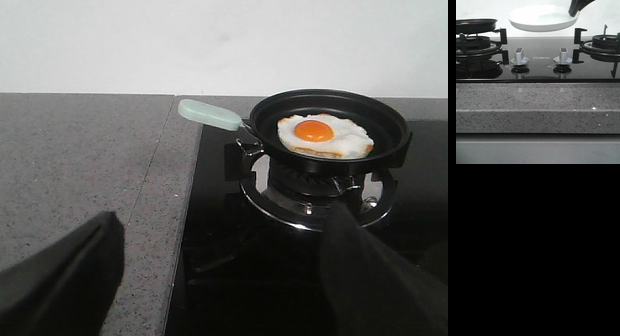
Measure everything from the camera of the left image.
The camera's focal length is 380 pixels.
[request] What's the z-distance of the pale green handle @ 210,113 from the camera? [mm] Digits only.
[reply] 371
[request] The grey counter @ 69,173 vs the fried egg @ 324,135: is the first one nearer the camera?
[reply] No.
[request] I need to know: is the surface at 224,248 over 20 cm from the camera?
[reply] Yes.
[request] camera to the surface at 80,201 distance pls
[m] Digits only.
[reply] 0.45
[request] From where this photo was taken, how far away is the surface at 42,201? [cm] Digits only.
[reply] 45
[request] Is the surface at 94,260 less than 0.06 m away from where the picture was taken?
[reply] No.
